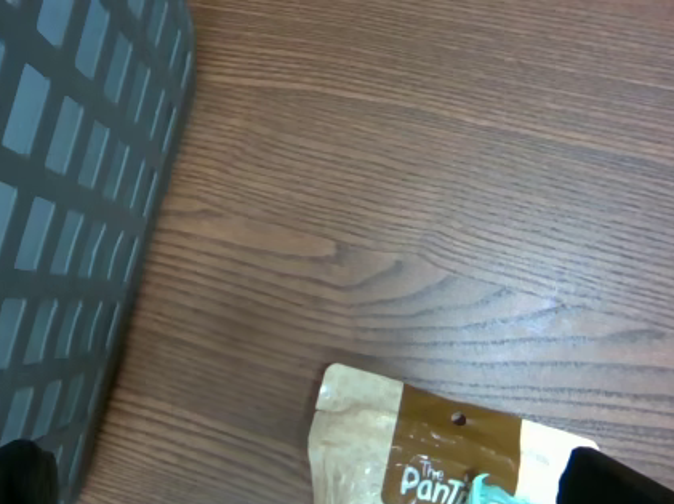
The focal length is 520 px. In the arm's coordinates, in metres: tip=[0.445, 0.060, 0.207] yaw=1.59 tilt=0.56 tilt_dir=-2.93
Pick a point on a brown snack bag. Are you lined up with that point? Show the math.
Brown snack bag: at (404, 442)
Going straight down, the gripper lands at: (339, 383)
Offset right in the picture ≈ 0.033 m
Offset up in the picture ≈ -0.029 m
Picture right, in the arm's axes = (cos(yaw), sin(yaw)) = (cos(1.59), sin(1.59)) = (-0.019, 1.000)
Picture up, in the arm's axes = (-sin(yaw), cos(yaw)) = (-1.000, -0.019)
Move = offset right × picture right + offset up × picture up = 0.033 × (-0.019, 1.000) + (-0.029) × (-1.000, -0.019) = (0.028, 0.034) m
New position = tip + move = (0.445, 0.060) + (0.028, 0.034) = (0.473, 0.094) m
Length of the move = √(0.028² + 0.034²) = 0.044 m
Lined up (within 0.02 m)? 0.044 ≥ 0.02, so no
